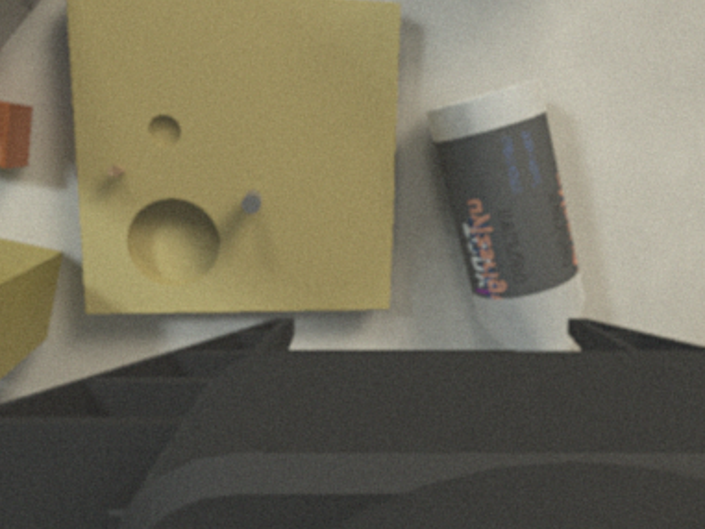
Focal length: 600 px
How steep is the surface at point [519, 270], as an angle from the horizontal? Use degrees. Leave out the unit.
23

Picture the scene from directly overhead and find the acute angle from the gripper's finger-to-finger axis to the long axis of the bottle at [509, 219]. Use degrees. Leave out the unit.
74

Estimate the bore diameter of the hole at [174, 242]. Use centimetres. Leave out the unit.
4.3

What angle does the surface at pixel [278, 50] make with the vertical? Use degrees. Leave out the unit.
90

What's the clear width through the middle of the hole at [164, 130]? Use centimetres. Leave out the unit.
1.5

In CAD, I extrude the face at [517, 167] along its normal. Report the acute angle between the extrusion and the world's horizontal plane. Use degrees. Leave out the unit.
88

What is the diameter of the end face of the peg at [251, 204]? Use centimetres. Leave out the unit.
0.8

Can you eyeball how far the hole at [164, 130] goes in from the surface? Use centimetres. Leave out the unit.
0.5

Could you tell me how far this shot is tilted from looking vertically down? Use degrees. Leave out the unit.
14

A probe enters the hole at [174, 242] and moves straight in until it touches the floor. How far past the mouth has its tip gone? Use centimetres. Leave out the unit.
1.4

